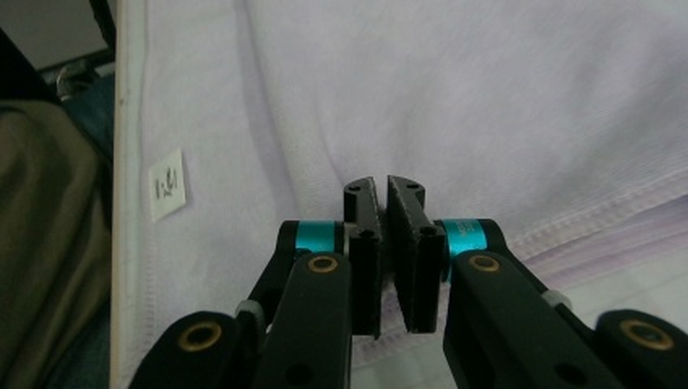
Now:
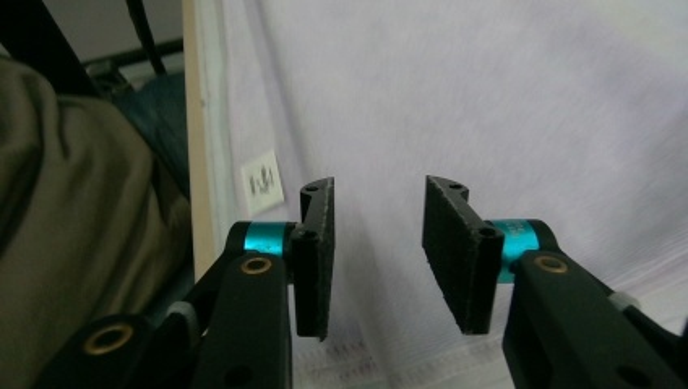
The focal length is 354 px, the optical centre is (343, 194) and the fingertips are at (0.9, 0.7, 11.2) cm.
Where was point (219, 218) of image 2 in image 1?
[127, 225]
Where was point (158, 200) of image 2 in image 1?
[103, 207]
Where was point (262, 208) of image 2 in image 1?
[165, 212]
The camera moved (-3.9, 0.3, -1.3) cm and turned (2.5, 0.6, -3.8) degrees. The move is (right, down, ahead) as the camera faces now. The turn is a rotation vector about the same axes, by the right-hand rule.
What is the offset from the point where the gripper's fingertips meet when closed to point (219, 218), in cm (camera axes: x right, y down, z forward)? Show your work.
In image 1: (127, 225)
Lens distortion: small
With the camera's turn undone = (127, 225) rotated by (-2.5, -0.6, 3.8) degrees = (119, 226)
Disparity in x = 119 - 219 = -100 px
Pixels from centre = 119 - 343 = -224 px
Depth = (focal length * move right - pixels from centre * move ahead) / disparity = (354 * (-3.9) - (-224) * (-1.3)) / (-100) = (-1380.6 - 291.2) / (-100) = -1671.8 / (-100) = 16.7 cm
Right of the camera = (x - centre x) * depth / focal length = (219 - 343) * 16.7 / 354 = -5.8 cm
Down from the camera = (y - centre y) * depth / focal length = (218 - 194) * 16.7 / 354 = 1.1 cm
Offset = (right, down, depth) - fingertips = (-5.8, 1.1, 16.7) - (0.9, 0.7, 11.2) = (-6.7, 0.4, 5.5) cm
Would closing now pinch that exact spot? no
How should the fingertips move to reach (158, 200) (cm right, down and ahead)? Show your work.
In image 1: (103, 207)
Lens distortion: small
With the camera's turn undone = (103, 207) rotated by (-2.5, -0.6, 3.8) degrees = (96, 206)
Disparity in x = 96 - 158 = -62 px
Pixels from centre = 96 - 343 = -247 px
Depth = (focal length * move right - pixels from centre * move ahead) / disparity = (354 * (-3.9) - (-247) * (-1.3)) / (-62) = (-1380.6 - 321.1) / (-62) = -1701.7 / (-62) = 27.4 cm
Right of the camera = (x - centre x) * depth / focal length = (158 - 343) * 27.4 / 354 = -14.3 cm
Down from the camera = (y - centre y) * depth / focal length = (200 - 194) * 27.4 / 354 = 0.5 cm
Offset = (right, down, depth) - fingertips = (-14.3, 0.5, 27.4) - (0.9, 0.7, 11.2) = (-15.2, -0.2, 16.2) cm
Would closing now pinch that exact spot? no
